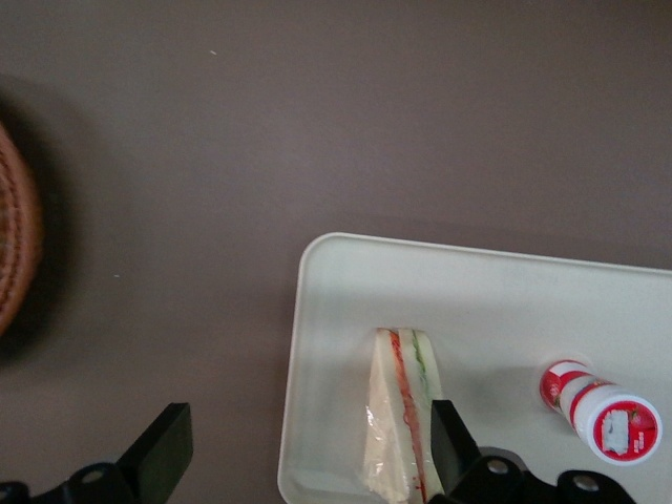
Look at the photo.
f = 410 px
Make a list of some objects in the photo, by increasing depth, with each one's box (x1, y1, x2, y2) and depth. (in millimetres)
- red and white bottle: [540, 360, 663, 466], 292 mm
- wrapped sandwich: [363, 329, 443, 504], 305 mm
- brown woven basket: [0, 124, 41, 335], 318 mm
- white tray: [278, 234, 672, 504], 372 mm

